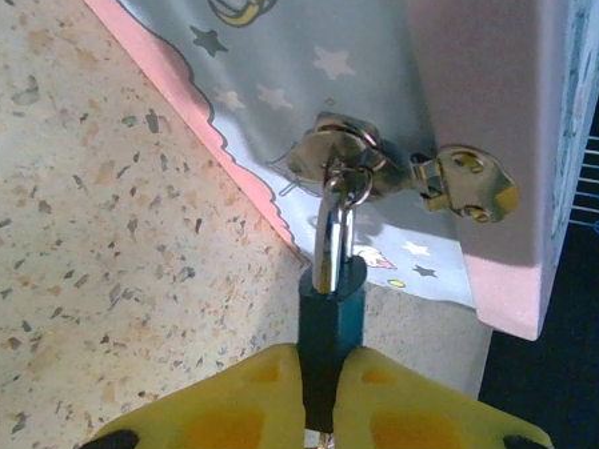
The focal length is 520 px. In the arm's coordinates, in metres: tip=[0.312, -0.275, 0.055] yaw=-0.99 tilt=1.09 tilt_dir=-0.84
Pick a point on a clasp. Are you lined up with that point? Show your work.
Clasp: pixel (346, 151)
Spot straight below the gripper: (140, 310)
Offset right in the image: about 0.009 m
Offset up in the image: about 0.039 m
Image right, in the arm's axes = (cos(yaw), sin(yaw)) = (cos(-0.99), sin(-0.99)) = (0.549, -0.836)
Image up, in the arm's axes = (-sin(yaw), cos(yaw)) = (0.836, 0.549)
Move = offset right * image right + offset up * image up = 0.009 * (0.549, -0.836) + 0.039 * (0.836, 0.549) = (0.038, 0.014) m
New position = tip + move = (0.312, -0.275) + (0.038, 0.014) = (0.350, -0.261) m
Distance to move = sqrt(0.038^2 + 0.014^2) = 0.040 m
Lined up (within 0.02 m)? 0.040 >= 0.02, so no
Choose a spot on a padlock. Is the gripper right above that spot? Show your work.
Padlock: pixel (328, 315)
Spot straight below the gripper: (140, 310)
Offset right in the image: about -0.004 m
Offset up in the image: about 0.016 m
Image right, in the arm's axes = (cos(yaw), sin(yaw)) = (cos(-0.99), sin(-0.99)) = (0.549, -0.836)
Image up, in the arm's axes = (-sin(yaw), cos(yaw)) = (0.836, 0.549)
Move = offset right * image right + offset up * image up = -0.004 * (0.549, -0.836) + 0.016 * (0.836, 0.549) = (0.011, 0.012) m
New position = tip + move = (0.312, -0.275) + (0.011, 0.012) = (0.323, -0.263) m
Distance to move = sqrt(0.011^2 + 0.012^2) = 0.016 m
Lined up (within 0.02 m)? 0.016 < 0.02, so yes
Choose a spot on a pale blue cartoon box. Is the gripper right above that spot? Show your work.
Pale blue cartoon box: pixel (472, 1)
Spot straight below the gripper: (140, 310)
Offset right in the image: about -0.009 m (measured in the arm's xy plane; from this camera angle, the point appears right of the landing spot)
Offset up in the image: about 0.063 m
Image right, in the arm's axes = (cos(yaw), sin(yaw)) = (cos(-0.99), sin(-0.99)) = (0.549, -0.836)
Image up, in the arm's axes = (-sin(yaw), cos(yaw)) = (0.836, 0.549)
Move = offset right * image right + offset up * image up = -0.009 * (0.549, -0.836) + 0.063 * (0.836, 0.549) = (0.048, 0.042) m
New position = tip + move = (0.312, -0.275) + (0.048, 0.042) = (0.360, -0.233) m
Distance to move = sqrt(0.048^2 + 0.042^2) = 0.064 m
Lined up (within 0.02 m)? 0.064 >= 0.02, so no
